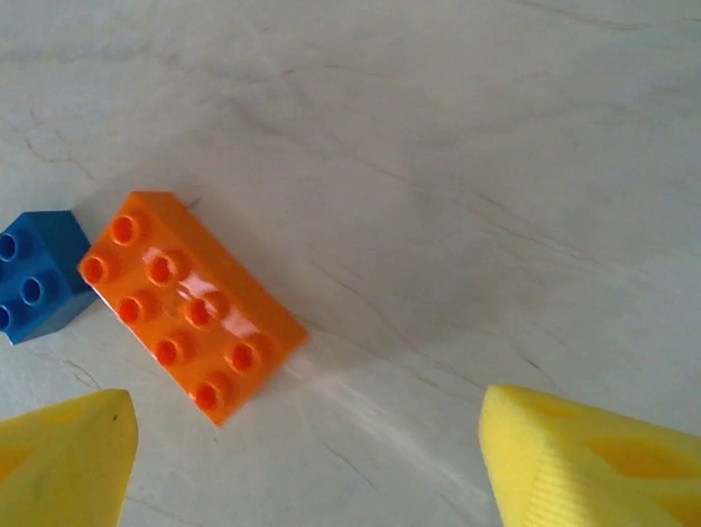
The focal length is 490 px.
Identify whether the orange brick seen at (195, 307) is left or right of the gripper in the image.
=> left
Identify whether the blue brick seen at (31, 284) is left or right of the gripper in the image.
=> left
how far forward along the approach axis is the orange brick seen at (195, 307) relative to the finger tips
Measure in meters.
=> 0.04 m
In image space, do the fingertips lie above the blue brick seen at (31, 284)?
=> no
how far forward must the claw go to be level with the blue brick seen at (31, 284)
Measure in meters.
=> 0.06 m
